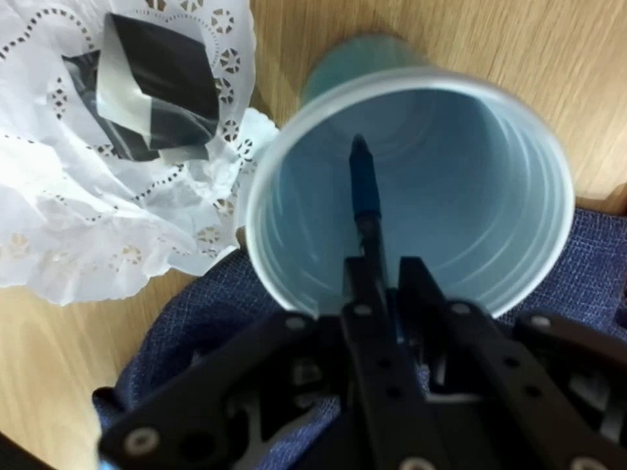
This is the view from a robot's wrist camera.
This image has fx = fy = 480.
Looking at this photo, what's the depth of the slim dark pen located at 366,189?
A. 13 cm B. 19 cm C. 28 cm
B. 19 cm
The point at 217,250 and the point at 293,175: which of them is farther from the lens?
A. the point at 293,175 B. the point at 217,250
B. the point at 217,250
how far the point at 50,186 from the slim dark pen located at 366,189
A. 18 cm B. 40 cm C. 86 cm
A. 18 cm
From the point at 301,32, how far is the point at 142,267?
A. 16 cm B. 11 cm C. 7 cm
A. 16 cm
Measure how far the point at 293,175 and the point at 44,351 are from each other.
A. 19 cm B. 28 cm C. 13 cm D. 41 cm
B. 28 cm
